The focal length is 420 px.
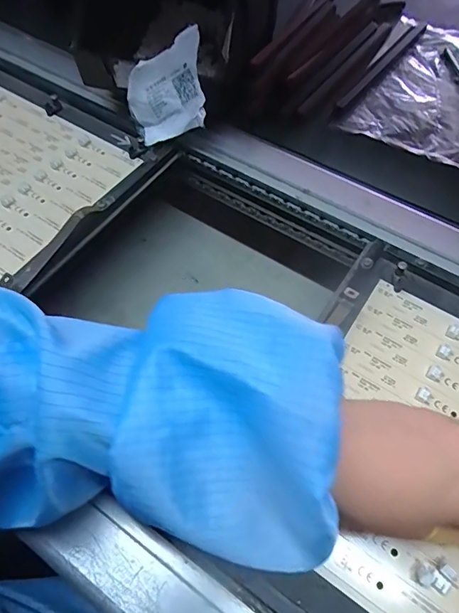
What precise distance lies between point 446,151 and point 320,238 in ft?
0.505

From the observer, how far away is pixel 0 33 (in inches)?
23.85

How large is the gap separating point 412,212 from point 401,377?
15.5 cm

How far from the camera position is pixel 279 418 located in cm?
17.1

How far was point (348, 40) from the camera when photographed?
0.490 metres

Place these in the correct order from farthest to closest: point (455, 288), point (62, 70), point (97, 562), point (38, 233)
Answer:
1. point (62, 70)
2. point (38, 233)
3. point (455, 288)
4. point (97, 562)

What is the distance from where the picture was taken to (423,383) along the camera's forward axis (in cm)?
30.3

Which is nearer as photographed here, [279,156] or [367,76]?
[279,156]

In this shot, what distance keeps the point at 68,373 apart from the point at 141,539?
0.128m

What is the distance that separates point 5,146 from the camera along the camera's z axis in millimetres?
443

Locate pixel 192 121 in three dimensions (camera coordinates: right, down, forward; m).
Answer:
(-0.035, -0.174, 0.395)

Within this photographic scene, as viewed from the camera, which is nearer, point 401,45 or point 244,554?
point 244,554

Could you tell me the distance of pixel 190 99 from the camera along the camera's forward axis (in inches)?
15.22

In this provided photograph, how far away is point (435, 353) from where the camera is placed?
1.034 ft

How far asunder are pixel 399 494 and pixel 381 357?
130 mm

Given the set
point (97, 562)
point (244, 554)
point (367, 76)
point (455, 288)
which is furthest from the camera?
point (367, 76)

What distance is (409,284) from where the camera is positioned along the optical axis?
0.344 metres

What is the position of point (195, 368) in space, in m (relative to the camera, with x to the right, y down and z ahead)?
(-0.015, 0.027, 0.184)

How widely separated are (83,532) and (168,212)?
1.162 feet

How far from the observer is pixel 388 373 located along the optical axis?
309 mm

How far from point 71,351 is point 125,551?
0.438ft

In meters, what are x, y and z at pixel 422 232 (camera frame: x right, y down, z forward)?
(0.166, -0.063, 0.362)

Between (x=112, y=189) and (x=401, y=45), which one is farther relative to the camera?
(x=401, y=45)
